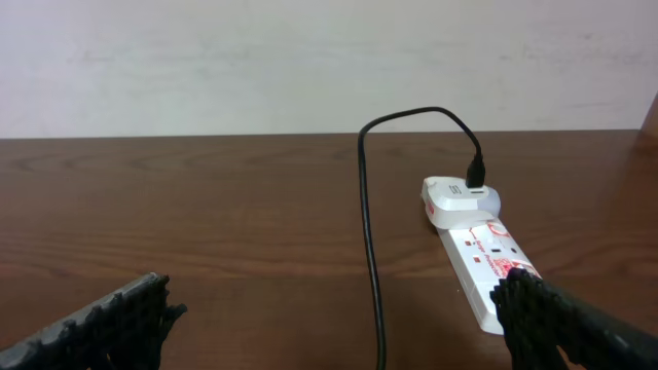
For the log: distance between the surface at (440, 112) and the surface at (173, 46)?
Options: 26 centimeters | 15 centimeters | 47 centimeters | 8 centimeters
47 centimeters
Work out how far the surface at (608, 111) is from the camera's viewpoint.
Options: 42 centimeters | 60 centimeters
60 centimeters
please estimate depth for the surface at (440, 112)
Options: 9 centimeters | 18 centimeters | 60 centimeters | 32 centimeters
60 centimeters
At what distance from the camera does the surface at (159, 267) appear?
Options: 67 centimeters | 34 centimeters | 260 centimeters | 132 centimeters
34 centimeters
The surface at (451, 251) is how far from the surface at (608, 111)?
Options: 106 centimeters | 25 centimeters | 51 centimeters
51 centimeters
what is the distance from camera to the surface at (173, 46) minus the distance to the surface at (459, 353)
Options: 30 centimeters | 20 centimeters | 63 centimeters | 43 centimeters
30 centimeters
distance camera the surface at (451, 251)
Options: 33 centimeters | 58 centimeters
33 centimeters
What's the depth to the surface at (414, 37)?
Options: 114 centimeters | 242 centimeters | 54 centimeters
54 centimeters
